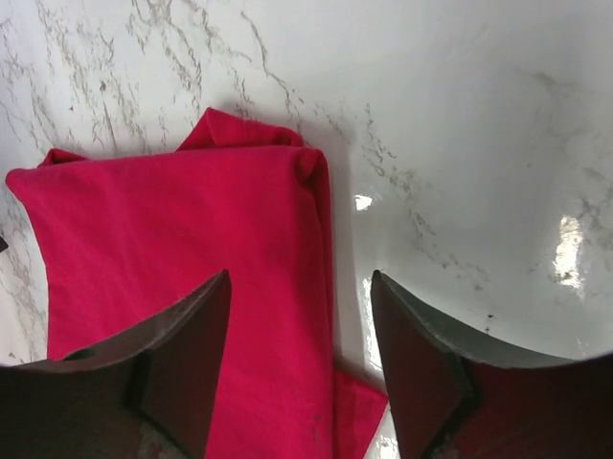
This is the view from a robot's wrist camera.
Query: Camera distance of the spot at [420, 150]? Round it.
Result: It's 14 cm away.
Query: What's the depth to the spot at [266, 44]? Round it.
Result: The depth is 16 cm.
Query: How far from the spot at [374, 62] is the spot at [266, 44]? Round it.
Result: Straight line: 5 cm.
